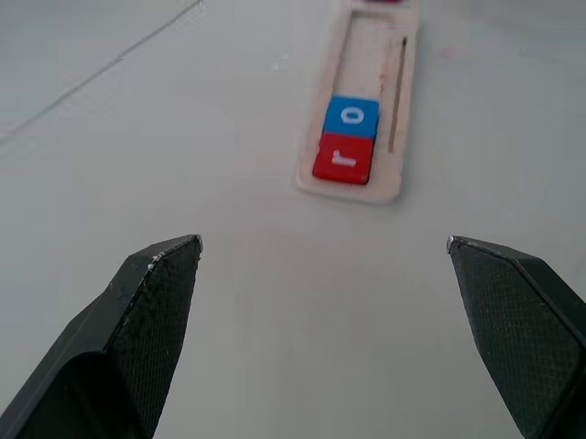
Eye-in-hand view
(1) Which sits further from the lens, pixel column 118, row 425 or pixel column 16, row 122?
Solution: Pixel column 16, row 122
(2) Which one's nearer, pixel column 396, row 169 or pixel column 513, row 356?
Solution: Pixel column 513, row 356
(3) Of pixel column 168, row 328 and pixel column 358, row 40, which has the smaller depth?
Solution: Pixel column 168, row 328
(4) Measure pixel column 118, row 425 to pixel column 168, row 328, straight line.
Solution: About 0.8 in
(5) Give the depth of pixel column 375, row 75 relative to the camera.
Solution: About 9.7 in
